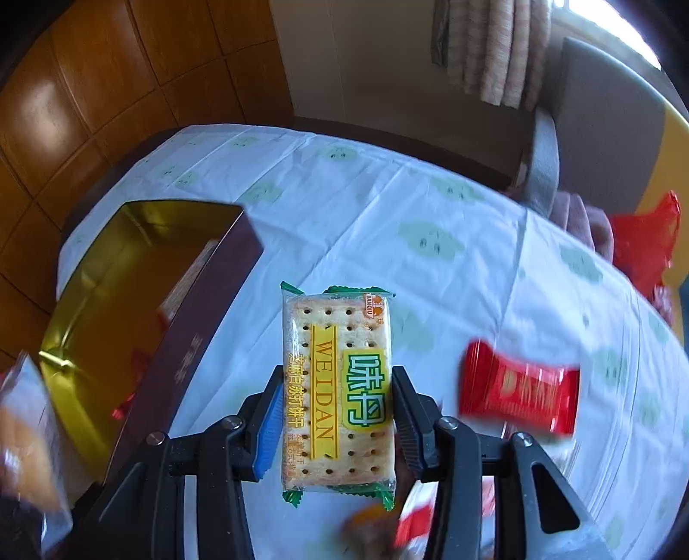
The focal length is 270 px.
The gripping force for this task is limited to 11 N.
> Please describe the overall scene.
A table is covered with a pale cloth bearing green cartoon-like patterns, and an open box with a gold interior stands on its left side. Several wrapped items, including a red one, lie on the table near the black gripper. A chair and a hanging striped fabric are visible in the background, along with brown panelling on the left.
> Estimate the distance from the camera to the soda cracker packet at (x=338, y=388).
10.2 cm
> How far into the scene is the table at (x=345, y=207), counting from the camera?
27.7 cm
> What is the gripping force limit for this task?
11 N.
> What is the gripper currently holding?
A wrapped pack of crackers.
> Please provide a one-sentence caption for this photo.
A packaged snack is held above a cloth-covered table by a black two-fingered gripper.
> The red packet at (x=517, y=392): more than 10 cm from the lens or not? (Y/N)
Y
